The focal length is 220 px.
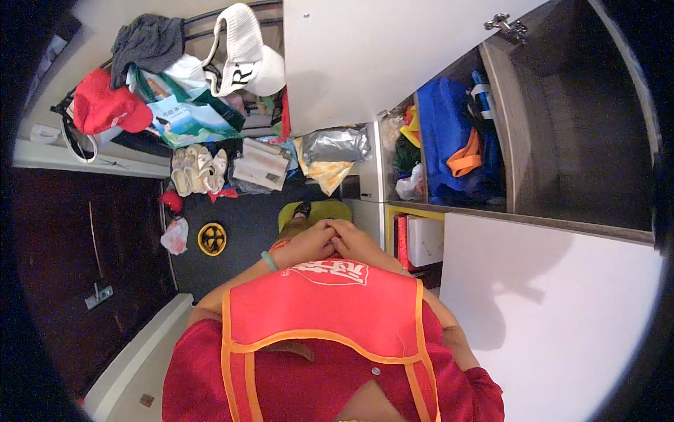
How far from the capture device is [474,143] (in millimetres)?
441

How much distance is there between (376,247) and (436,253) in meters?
0.403

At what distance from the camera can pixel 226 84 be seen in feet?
1.014

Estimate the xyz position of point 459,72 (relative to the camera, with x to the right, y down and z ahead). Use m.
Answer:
(0.323, -0.350, 0.439)

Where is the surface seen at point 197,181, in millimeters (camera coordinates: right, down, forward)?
(-754, -105, 954)

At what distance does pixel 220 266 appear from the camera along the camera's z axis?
1.598 m

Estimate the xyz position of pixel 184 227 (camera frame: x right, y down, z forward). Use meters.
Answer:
(-1.291, 0.209, 1.438)

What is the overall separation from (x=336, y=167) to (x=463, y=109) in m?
0.740

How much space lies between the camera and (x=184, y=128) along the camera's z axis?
0.431 metres

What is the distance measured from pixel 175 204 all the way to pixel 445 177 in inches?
71.54

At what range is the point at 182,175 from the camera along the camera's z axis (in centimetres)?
91.1

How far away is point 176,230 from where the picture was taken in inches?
55.47

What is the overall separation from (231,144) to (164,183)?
1.019 meters

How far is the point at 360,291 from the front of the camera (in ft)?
0.770

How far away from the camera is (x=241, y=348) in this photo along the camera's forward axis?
133 millimetres

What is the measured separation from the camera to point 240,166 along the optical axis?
1028 millimetres

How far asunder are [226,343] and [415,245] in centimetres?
66.1
